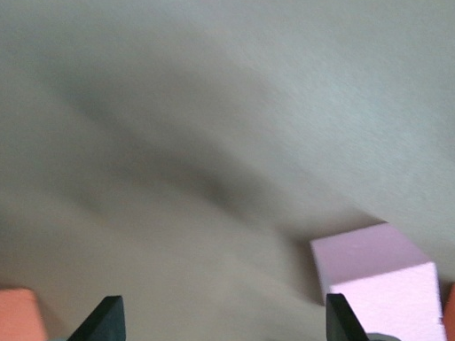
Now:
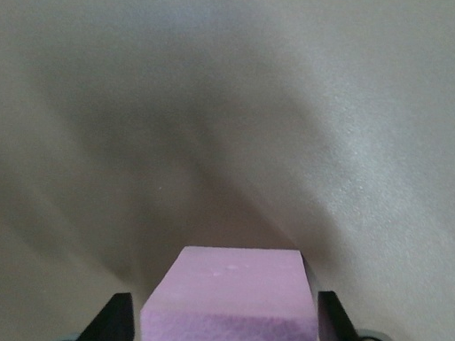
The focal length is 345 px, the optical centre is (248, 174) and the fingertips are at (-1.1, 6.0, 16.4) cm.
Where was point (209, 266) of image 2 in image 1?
[341, 249]
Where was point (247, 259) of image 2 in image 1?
[360, 238]
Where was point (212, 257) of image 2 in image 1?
[338, 243]
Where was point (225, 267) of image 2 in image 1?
[352, 247]
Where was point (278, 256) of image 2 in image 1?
[378, 230]
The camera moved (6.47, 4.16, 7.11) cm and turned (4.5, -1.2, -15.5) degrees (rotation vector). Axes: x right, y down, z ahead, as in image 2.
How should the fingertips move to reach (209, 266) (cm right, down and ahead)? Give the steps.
In image 1: (341, 249)
Lens distortion: small
With the camera's turn undone = (341, 249) rotated by (-4.5, 1.2, 15.5) degrees = (323, 302)
Parallax in x = 323 − 209 = 114 px
Pixels from centre = 323 − 248 = 75 px
Depth = (focal length × move right − pixels from centre × move ahead) / parallax = (345 × 6.47 − 75 × 7.11) / 114 = (2232.15 − 533.25) / 114 = 1698.9 / 114 = 14.9 cm
Right of the camera = (x − centre x) × depth / focal length = (209 − 248) × 14.9 / 345 = -1.7 cm
Down from the camera = (y − centre y) × depth / focal length = (266 − 174) × 14.9 / 345 = 4.0 cm
Offset = (right, down, depth) − fingertips = (-1.7, 4.0, 14.9) − (-1.1, 6.0, 16.4) = (-0.6, -2.0, -1.5) cm
Between the fingers? no
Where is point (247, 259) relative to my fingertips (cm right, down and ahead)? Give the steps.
In image 1: (360, 238)
Lens distortion: small
With the camera's turn undone = (360, 238) rotated by (-4.5, 1.2, 15.5) degrees = (345, 296)
Parallax in x = 345 − 247 = 98 px
Pixels from centre = 345 − 248 = 97 px
Depth = (focal length × move right − pixels from centre × move ahead) / parallax = (345 × 6.47 − 97 × 7.11) / 98 = (2232.15 − 689.67) / 98 = 1542.48 / 98 = 15.7 cm
Right of the camera = (x − centre x) × depth / focal length = (247 − 248) × 15.7 / 345 = 0.0 cm
Down from the camera = (y − centre y) × depth / focal length = (259 − 174) × 15.7 / 345 = 3.9 cm
Offset = (right, down, depth) − fingertips = (0.0, 3.9, 15.7) − (-1.1, 6.0, 16.4) = (1.1, -2.1, -0.7) cm
Between the fingers? no
